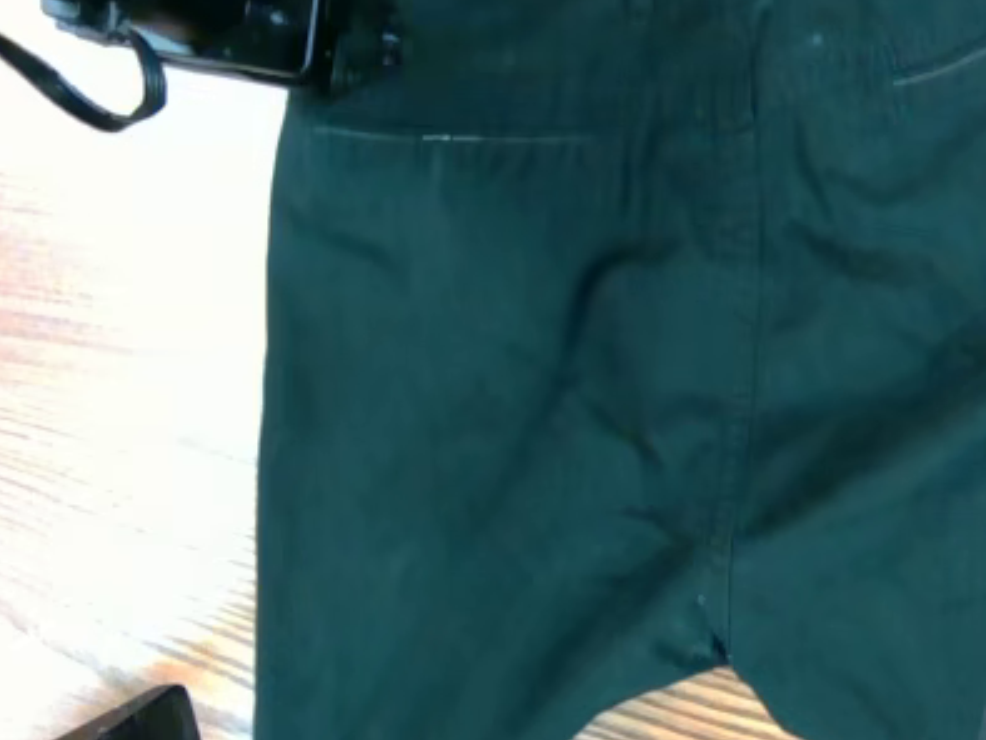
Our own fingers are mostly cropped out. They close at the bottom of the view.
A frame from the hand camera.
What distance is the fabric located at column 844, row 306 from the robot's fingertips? The gap from the gripper tips to the fabric is around 24.9 centimeters.
